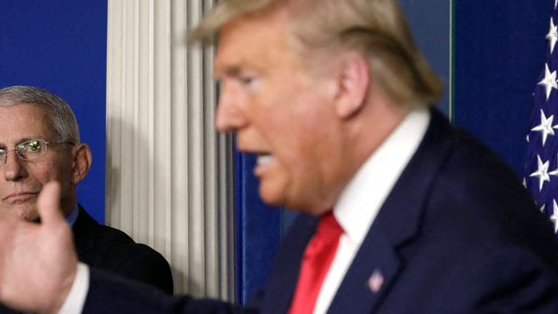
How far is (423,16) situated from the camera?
4.50m

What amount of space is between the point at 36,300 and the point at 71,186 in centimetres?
178

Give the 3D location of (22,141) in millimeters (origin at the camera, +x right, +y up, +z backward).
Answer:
(-858, 53, -3414)

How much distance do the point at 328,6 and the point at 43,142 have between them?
1.99 metres

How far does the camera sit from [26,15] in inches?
181

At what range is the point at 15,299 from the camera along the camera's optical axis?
69.0 inches

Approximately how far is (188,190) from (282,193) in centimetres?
216

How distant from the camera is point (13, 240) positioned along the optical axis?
1.77 metres

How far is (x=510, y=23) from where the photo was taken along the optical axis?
4.50 meters

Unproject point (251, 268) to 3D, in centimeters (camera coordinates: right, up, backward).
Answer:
(-12, -47, -431)

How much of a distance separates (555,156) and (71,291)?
283 cm

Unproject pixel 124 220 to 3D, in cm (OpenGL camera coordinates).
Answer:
(-58, -24, -386)

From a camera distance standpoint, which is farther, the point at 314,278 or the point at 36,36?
the point at 36,36

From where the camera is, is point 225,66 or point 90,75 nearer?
point 225,66

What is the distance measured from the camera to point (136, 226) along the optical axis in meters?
3.83

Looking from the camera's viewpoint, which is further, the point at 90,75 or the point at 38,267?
the point at 90,75

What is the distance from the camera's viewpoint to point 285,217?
14.4 ft

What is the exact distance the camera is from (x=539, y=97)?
435 centimetres

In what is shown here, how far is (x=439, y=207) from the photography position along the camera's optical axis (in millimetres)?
1572

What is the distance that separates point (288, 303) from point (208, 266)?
6.57 feet

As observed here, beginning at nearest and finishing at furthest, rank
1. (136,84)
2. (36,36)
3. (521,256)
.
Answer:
(521,256)
(136,84)
(36,36)

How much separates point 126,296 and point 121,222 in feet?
6.50

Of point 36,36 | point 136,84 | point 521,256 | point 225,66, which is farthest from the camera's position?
point 36,36
